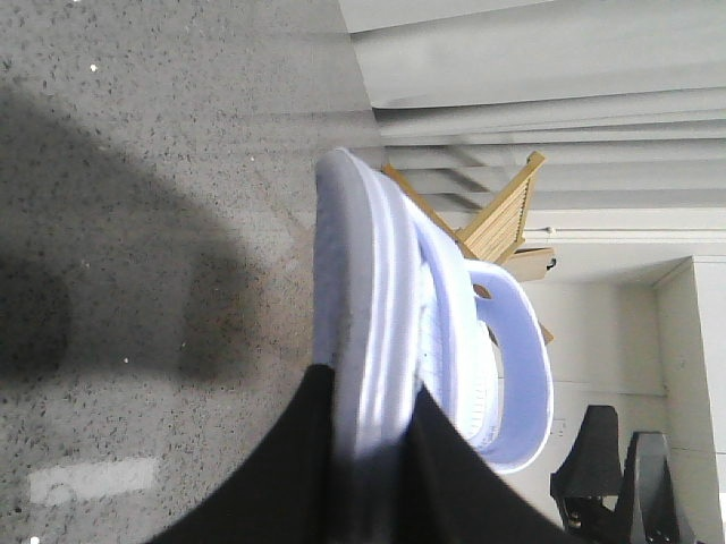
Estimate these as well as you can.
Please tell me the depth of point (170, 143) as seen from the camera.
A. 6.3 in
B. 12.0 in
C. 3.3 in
B. 12.0 in
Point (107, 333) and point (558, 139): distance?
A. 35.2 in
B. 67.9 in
A. 35.2 in
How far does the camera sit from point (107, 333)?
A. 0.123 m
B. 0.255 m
B. 0.255 m
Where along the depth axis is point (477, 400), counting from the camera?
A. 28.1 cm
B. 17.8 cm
B. 17.8 cm
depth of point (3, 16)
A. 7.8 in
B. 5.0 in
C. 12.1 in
A. 7.8 in
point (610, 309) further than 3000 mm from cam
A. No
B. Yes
A. No
